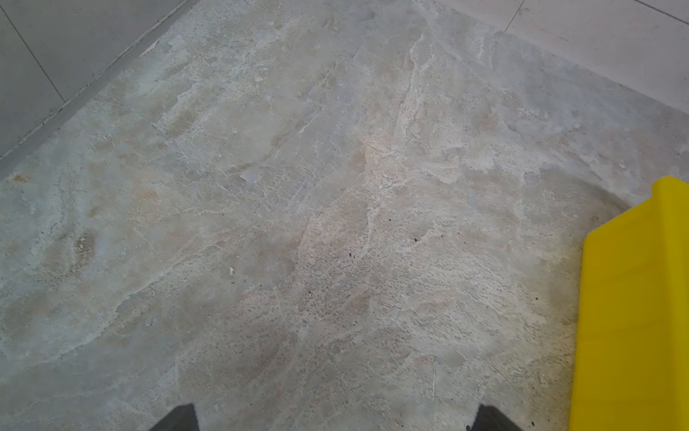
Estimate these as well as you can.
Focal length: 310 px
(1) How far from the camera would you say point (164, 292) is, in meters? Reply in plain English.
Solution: In camera coordinates, point (164, 292) has a depth of 0.190 meters.
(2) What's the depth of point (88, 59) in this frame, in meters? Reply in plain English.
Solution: The distance from the camera to point (88, 59) is 0.304 meters.
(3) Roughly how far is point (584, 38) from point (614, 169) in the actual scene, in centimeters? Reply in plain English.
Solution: The distance of point (584, 38) from point (614, 169) is about 19.0 centimeters.
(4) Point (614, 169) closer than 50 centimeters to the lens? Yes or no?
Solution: Yes.
